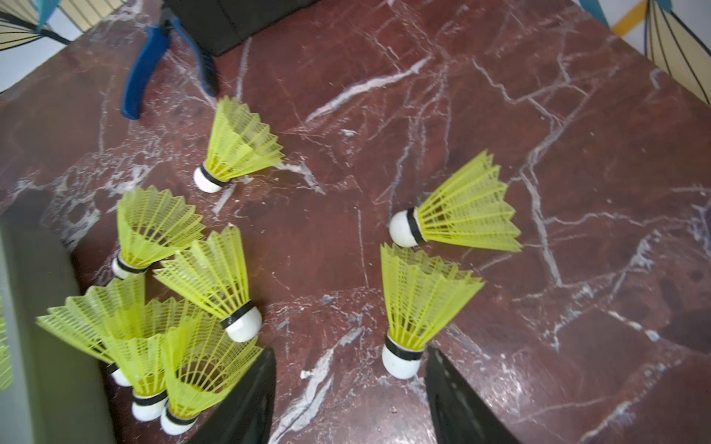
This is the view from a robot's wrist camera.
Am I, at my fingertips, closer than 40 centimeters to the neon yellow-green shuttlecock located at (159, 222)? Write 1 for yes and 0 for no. 1
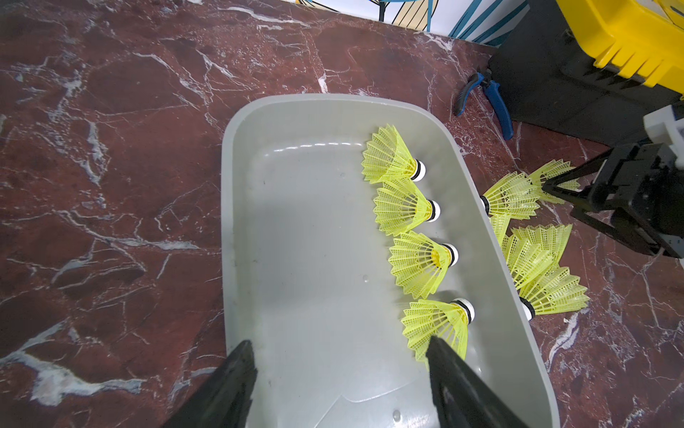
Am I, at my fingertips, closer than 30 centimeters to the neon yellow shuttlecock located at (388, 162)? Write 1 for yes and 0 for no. 1
